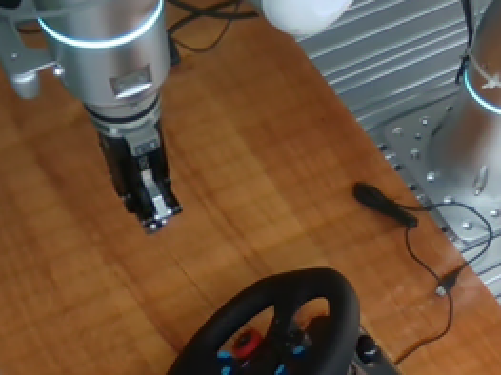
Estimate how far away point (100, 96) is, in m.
0.732
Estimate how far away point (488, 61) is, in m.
1.039
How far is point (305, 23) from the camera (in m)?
0.647
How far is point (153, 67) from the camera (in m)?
0.730
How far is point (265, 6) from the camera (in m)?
0.634
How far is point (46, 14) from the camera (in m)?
0.667
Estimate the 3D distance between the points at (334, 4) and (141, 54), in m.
0.163
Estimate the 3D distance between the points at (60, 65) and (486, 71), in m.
0.545
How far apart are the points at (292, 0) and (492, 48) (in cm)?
47.3
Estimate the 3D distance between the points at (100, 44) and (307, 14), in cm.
16.6
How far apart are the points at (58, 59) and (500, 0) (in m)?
0.526
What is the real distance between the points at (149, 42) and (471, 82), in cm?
51.9
